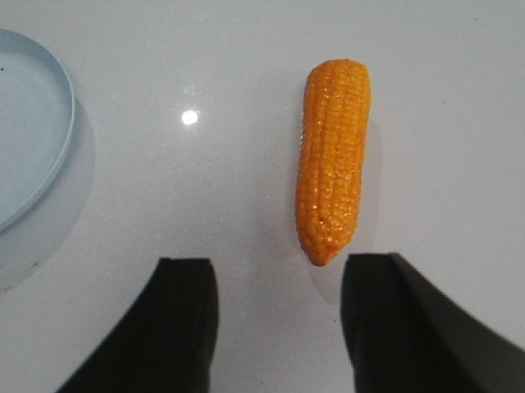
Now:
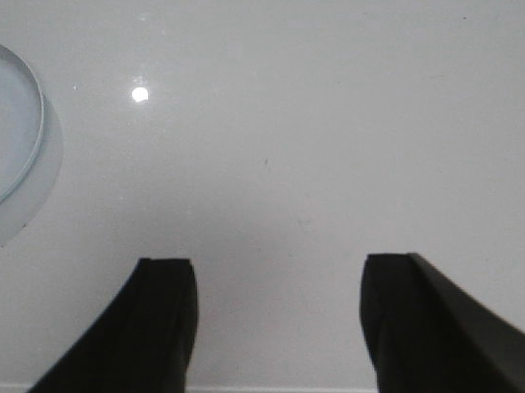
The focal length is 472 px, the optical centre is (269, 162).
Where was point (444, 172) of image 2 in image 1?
out of view
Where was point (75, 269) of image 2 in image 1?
[92, 324]
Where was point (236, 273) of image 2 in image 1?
[299, 348]
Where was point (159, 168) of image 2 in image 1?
[206, 199]
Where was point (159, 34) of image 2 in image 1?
[217, 38]
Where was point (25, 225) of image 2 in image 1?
[37, 260]
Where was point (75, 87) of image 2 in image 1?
[114, 95]
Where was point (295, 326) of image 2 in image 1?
out of view
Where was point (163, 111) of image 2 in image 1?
[217, 129]
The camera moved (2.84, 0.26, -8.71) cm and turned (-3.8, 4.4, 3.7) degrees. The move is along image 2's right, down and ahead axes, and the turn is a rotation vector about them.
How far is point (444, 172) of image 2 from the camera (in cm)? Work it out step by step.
Match in image 1: out of view, so can't triangulate
Depth by eye ≈ 41.1 cm
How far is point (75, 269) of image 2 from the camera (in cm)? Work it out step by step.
Match in image 1: (92, 324)
Lens distortion: small
Corrected for the turn = (92, 324) rotated by (3.8, -4.4, -3.7) degrees = (64, 306)
Disparity in y = 306 − 269 = 37 px
Pixels from centre = 306 − 162 = 144 px
Depth = (focal length × move down − pixels from centre × move ahead) / disparity = (472 × 0.26 − 144 × (-8.71)) / 37 = (122.72 − (-1254.24)) / 37 = 1376.96 / 37 = 37.2 cm
